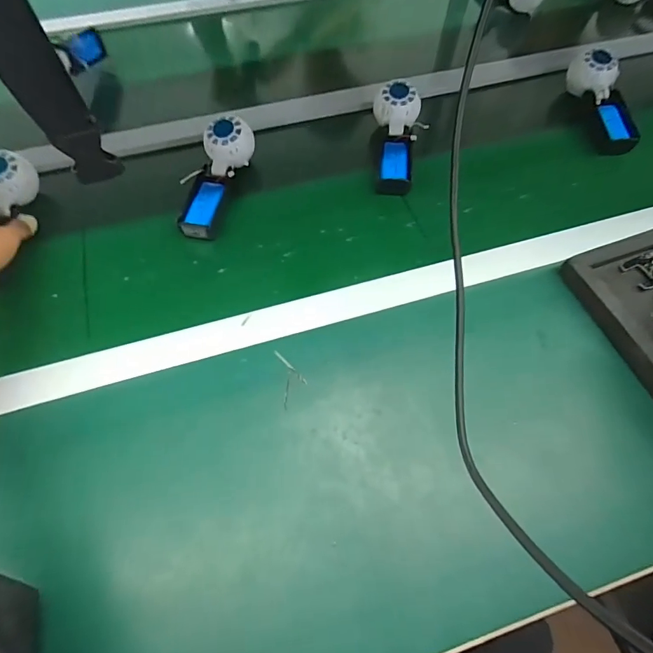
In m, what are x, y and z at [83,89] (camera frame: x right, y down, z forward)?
(-0.359, -0.350, 0.621)

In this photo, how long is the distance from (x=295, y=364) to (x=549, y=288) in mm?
287

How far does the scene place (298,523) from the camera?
1.203ft

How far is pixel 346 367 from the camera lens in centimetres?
42.9

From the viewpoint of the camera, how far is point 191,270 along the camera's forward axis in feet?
1.614

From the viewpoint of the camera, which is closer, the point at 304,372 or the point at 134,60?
the point at 304,372

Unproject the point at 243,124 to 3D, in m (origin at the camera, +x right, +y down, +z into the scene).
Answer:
(-0.105, -0.254, 0.533)

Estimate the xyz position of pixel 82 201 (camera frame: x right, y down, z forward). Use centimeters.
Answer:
(-34.2, -17.4, 58.8)

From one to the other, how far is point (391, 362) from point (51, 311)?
0.370 metres

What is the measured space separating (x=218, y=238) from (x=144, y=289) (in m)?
0.105

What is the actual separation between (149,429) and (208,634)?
0.565 ft

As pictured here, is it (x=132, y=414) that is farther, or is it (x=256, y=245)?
(x=256, y=245)

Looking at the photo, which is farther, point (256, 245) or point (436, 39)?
point (436, 39)

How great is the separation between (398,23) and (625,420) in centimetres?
99.2

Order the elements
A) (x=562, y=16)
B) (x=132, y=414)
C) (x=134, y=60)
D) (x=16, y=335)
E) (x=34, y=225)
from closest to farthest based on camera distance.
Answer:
(x=132, y=414)
(x=16, y=335)
(x=34, y=225)
(x=134, y=60)
(x=562, y=16)

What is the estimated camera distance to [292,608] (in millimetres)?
340

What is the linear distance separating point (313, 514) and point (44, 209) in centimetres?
51.7

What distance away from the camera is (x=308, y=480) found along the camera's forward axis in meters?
0.380

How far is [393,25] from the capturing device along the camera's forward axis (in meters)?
0.994

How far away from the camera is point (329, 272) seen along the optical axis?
49.9 cm

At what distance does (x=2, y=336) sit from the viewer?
1.423 ft

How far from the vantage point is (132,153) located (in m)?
0.594

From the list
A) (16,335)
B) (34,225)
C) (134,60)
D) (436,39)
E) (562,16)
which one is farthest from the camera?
(436,39)
